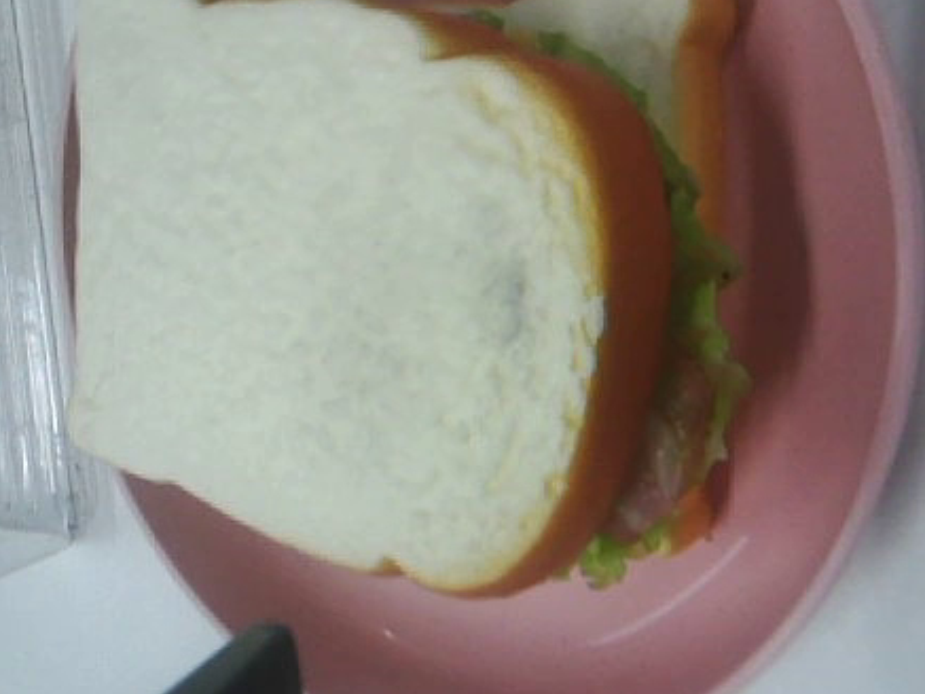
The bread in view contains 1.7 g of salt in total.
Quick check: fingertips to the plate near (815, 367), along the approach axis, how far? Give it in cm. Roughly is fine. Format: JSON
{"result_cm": 8}
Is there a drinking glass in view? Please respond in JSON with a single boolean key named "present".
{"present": false}
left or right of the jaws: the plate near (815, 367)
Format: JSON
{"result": "right"}
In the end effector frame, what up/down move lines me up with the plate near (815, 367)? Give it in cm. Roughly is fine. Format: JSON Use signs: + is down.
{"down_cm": -1}
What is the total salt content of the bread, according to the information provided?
1.7 g
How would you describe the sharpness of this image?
Somewhat soft and slightly blurry
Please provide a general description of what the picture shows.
The picture shows a sandwich made with white bread and a green leafy filling, resting on a pink dish on a pale surface.
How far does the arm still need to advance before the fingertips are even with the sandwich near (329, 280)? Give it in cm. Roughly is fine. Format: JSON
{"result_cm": 8}
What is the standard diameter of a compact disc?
A standard compact disc is 12 centimetres in diameter.
